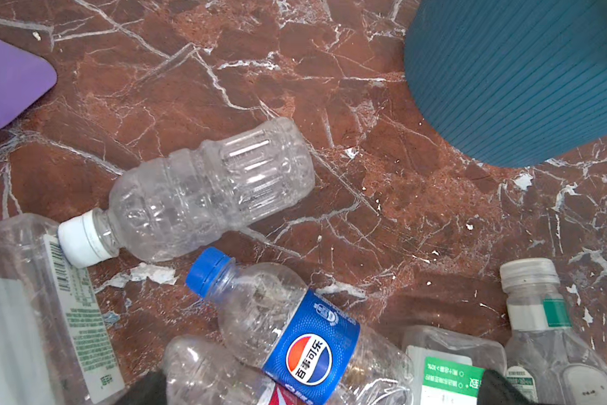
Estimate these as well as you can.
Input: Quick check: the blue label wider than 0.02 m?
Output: yes
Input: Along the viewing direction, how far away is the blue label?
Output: 0.204 m
